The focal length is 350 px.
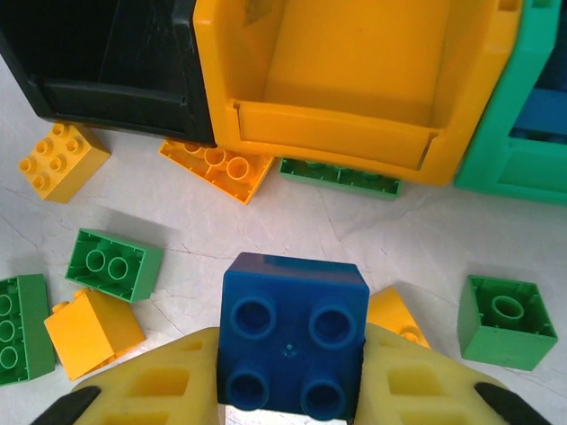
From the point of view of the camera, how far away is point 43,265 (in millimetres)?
239

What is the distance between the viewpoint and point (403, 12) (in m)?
0.208

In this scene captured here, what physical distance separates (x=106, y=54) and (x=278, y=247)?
0.592ft

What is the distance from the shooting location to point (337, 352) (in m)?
0.074

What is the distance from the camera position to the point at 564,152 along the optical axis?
5.71 inches

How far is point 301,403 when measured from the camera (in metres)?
0.073

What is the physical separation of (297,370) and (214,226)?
0.499 ft

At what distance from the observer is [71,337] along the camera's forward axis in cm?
19.5

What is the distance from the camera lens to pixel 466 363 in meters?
0.185

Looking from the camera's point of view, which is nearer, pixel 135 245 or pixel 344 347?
pixel 344 347

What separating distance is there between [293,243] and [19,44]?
0.186 metres

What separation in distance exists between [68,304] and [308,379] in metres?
0.178

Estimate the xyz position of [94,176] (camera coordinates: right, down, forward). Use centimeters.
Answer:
(-12.9, -2.5, 23.9)

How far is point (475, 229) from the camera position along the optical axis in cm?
19.1

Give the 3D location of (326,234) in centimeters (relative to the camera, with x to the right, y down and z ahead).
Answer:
(2.5, 1.3, 20.6)

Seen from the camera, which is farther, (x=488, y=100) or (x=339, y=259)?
(x=339, y=259)

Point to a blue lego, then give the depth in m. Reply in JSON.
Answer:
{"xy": [294, 316], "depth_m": 0.076}
